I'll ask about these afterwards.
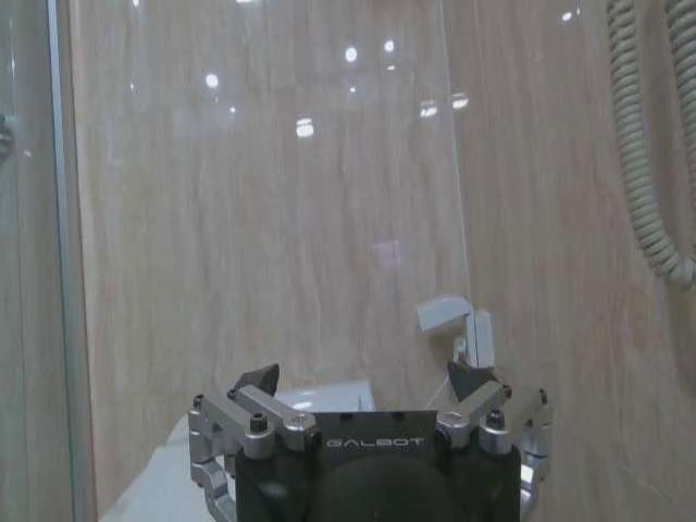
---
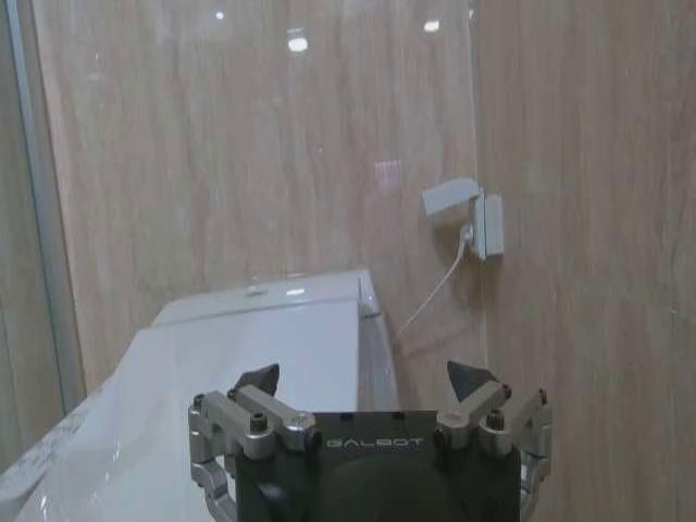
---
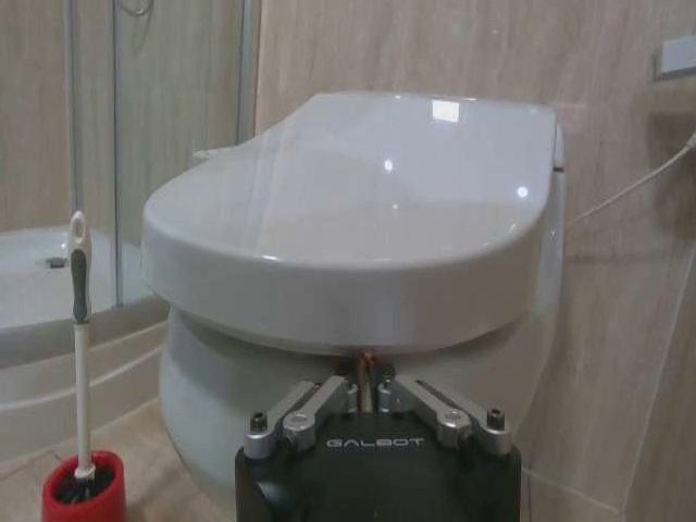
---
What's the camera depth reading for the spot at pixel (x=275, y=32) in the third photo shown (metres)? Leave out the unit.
0.947
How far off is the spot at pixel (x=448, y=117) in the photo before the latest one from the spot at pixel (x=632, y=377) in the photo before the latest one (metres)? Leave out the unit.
0.595
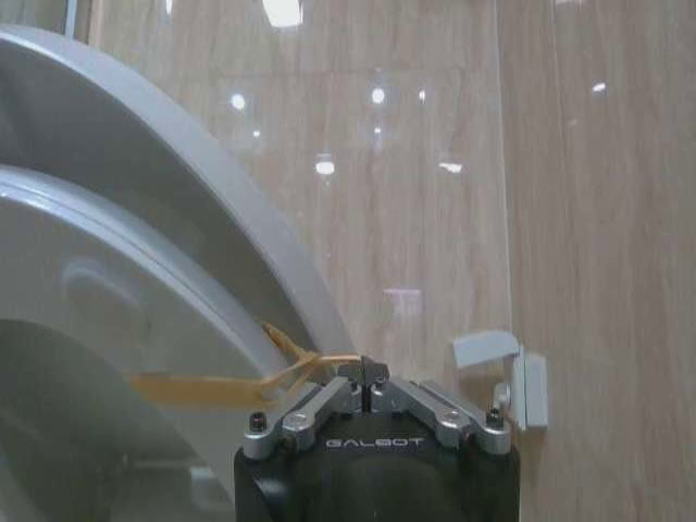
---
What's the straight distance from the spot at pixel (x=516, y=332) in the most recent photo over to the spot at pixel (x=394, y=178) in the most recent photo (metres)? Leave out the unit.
0.362
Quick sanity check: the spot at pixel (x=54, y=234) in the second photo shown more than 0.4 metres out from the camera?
yes
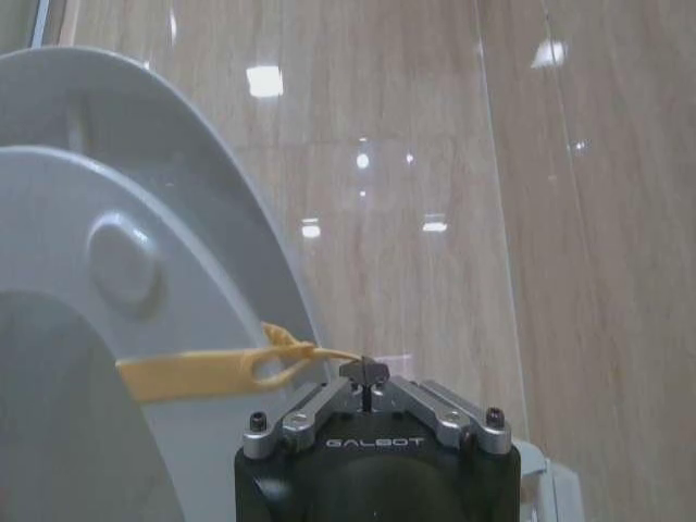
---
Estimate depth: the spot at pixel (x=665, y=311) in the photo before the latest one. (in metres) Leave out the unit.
0.341
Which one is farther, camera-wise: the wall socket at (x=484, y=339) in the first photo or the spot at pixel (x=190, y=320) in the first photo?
spot at pixel (x=190, y=320) in the first photo
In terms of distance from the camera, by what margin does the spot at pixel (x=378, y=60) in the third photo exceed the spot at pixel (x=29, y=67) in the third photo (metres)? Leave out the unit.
0.233
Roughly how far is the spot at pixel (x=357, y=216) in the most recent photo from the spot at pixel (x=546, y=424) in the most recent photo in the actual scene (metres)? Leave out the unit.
0.453
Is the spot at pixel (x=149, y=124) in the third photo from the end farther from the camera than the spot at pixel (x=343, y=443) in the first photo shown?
yes
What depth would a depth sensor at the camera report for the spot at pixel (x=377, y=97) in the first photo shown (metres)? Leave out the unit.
0.956
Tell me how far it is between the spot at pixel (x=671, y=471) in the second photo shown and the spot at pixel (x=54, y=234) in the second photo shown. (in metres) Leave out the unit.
1.182
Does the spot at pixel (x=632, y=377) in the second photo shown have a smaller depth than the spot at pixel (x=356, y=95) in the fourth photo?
yes
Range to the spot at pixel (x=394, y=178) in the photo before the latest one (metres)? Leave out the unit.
0.821
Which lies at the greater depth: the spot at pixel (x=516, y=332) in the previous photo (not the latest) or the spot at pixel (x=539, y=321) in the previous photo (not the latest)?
spot at pixel (x=516, y=332) in the previous photo (not the latest)
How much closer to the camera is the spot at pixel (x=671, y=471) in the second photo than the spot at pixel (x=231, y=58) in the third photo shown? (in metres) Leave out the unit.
0.647
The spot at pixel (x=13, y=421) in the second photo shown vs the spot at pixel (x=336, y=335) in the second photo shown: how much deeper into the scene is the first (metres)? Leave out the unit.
0.294
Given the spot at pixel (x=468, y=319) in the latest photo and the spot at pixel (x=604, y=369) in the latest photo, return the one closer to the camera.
spot at pixel (x=604, y=369) in the latest photo
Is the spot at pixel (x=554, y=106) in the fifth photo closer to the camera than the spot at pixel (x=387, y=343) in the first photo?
yes
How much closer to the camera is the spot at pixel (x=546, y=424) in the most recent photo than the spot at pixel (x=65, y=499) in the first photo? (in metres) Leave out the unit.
0.314
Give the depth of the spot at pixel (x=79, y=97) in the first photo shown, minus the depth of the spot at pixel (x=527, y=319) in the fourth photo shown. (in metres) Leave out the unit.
0.333
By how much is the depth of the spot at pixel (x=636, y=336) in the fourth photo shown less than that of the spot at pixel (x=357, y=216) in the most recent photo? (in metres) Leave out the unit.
0.382
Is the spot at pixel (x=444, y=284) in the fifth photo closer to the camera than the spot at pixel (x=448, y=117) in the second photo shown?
yes
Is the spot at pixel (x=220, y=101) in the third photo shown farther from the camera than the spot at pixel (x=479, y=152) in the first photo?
yes
